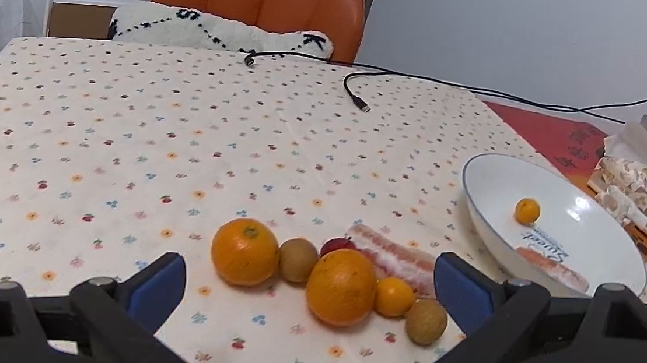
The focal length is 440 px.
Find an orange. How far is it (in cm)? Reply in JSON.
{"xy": [243, 249], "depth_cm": 22.7}
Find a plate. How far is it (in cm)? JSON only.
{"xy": [573, 235], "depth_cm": 38.2}
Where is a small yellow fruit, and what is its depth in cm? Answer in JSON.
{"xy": [395, 296], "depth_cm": 24.3}
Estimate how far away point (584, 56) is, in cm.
95.6
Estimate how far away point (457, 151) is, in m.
0.491
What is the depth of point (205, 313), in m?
0.216
